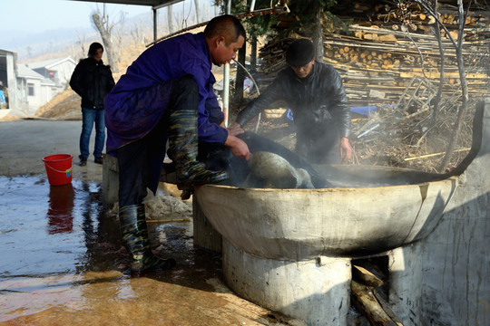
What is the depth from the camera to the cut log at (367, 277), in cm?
271.5
